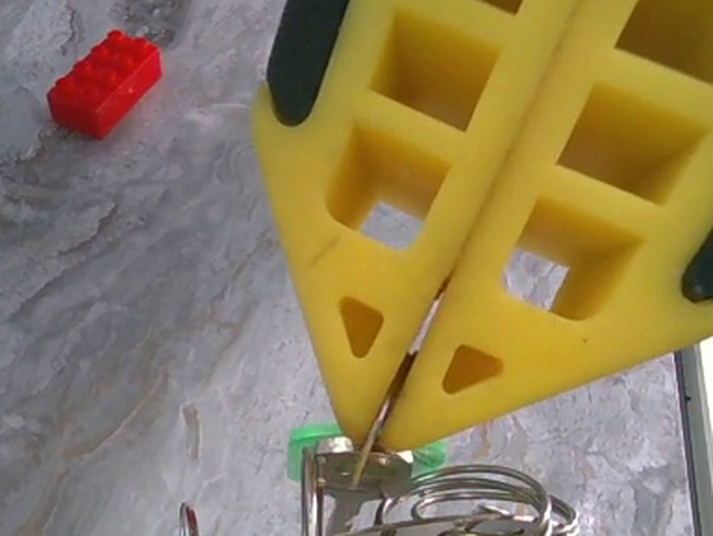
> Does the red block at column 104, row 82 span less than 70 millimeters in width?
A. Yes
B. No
A
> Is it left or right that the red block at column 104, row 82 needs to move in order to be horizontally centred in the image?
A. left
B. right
B
